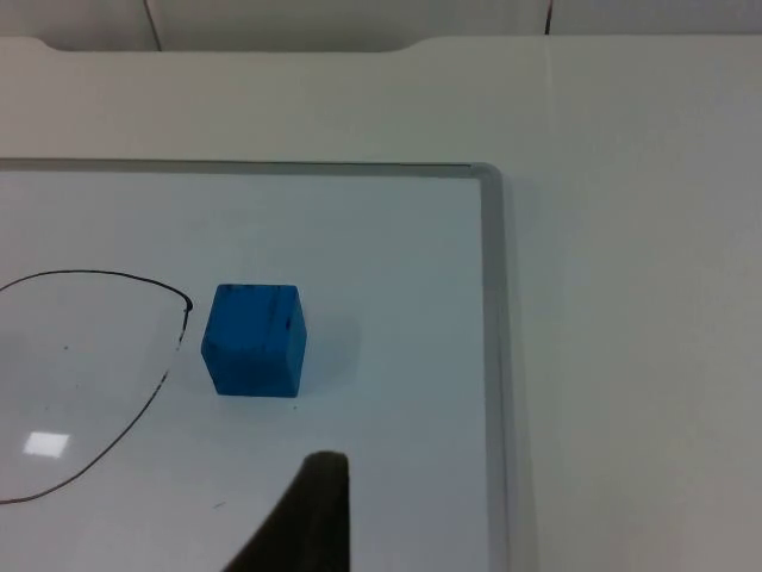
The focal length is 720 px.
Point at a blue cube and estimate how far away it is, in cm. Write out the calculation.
Position in the image: (254, 340)
Edge pixels: (252, 395), (255, 284)
Span in the image = √((255 − 252)² + (395 − 284)²) = 111 px
Physical span ≈ 6.8 cm
Depth = focal length × physical span / span in the image = 720 × 6.8 / 111 = 44.1 cm
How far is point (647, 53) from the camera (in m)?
0.676
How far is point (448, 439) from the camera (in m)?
0.423
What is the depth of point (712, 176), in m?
0.562
